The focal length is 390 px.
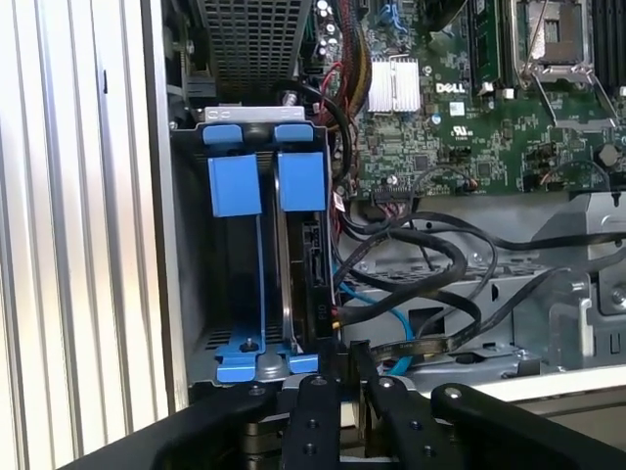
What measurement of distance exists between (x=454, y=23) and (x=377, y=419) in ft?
1.13

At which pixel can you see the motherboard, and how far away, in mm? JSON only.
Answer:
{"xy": [461, 117], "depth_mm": 333}

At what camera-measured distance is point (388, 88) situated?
1.035ft

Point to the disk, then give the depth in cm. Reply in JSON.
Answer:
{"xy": [310, 284], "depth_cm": 18.0}

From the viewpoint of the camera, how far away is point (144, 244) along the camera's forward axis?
30.7 centimetres

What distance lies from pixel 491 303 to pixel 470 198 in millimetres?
127

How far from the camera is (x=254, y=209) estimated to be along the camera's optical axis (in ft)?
0.56

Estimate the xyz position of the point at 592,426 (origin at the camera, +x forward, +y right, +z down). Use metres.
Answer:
(0.185, 0.135, 0.090)

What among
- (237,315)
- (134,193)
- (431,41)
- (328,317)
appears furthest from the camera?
(431,41)

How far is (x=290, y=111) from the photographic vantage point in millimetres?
173

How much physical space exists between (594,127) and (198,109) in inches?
12.47

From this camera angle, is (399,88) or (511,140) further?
(511,140)

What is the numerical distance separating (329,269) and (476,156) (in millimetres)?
223

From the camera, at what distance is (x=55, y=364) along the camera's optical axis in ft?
0.96

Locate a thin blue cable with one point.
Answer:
[408, 330]

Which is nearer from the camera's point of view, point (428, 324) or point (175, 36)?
point (175, 36)

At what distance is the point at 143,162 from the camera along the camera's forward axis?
1.013ft

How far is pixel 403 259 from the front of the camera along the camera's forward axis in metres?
0.34

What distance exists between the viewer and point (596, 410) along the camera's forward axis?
0.18 meters

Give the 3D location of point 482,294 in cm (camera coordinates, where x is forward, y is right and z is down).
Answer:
(25.1, 11.1, 3.5)
